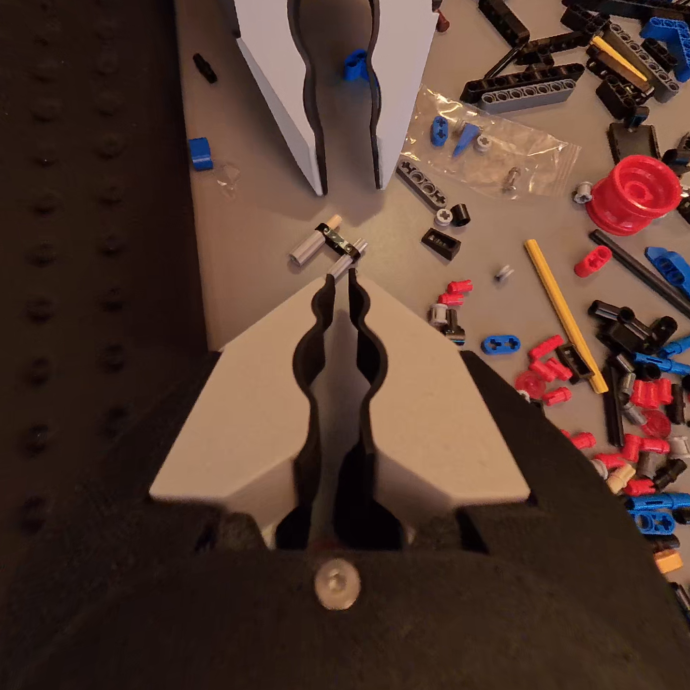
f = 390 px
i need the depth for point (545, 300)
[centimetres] 17.3 centimetres
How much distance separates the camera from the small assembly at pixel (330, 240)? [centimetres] 16.6 centimetres
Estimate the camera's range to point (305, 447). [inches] 2.9 inches
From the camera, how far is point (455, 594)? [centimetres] 5.1 centimetres
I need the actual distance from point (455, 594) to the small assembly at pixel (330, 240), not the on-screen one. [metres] 0.140 metres
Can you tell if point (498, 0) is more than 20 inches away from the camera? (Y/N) N
